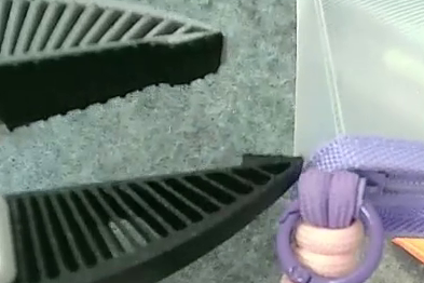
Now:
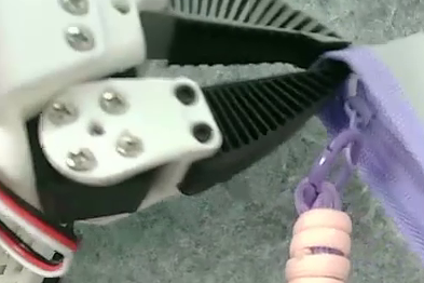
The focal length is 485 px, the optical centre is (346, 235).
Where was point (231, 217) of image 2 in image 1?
[202, 278]
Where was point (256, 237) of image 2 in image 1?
out of view
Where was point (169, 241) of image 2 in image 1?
out of view
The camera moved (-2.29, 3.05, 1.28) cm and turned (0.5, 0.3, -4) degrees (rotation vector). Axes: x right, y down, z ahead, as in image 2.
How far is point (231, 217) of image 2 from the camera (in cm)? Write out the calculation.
Match in image 1: (202, 278)
Lens distortion: small
Without the rotation = (202, 278) rotated by (-0.5, -0.3, 4) degrees = (196, 272)
Parallax in y = 272 - 217 = 55 px
Pixels from centre = 272 - 235 = 37 px
Depth = (focal length * move down - pixels from centre * move ahead) / parallax = (485 * 3.05 - 37 * 1.28) / 55 = (1479.25 - 47.36) / 55 = 1431.89 / 55 = 26.0 cm
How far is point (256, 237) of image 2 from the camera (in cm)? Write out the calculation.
Match in image 1: out of view, so can't triangulate
Depth ~ 26.6 cm
